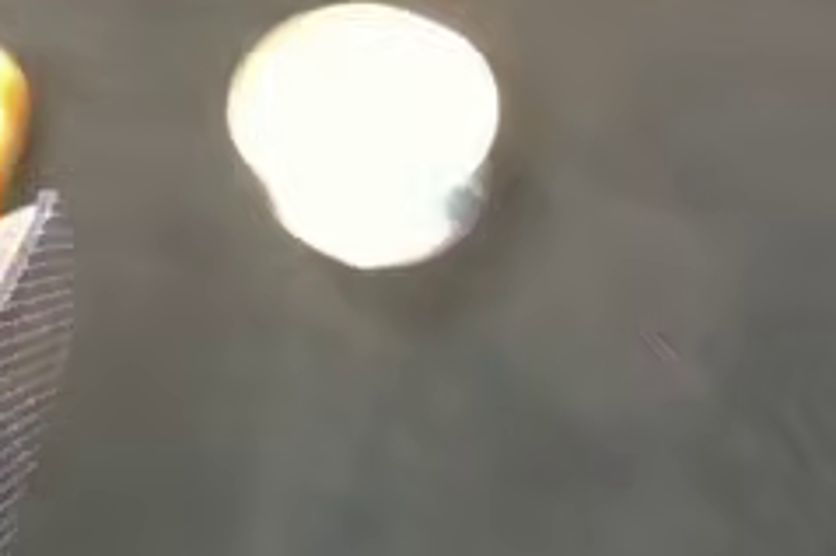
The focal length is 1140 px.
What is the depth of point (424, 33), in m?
0.314
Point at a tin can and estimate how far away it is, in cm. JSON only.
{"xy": [365, 127], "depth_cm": 30.4}
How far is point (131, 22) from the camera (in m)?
0.380
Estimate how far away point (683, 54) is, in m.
0.347
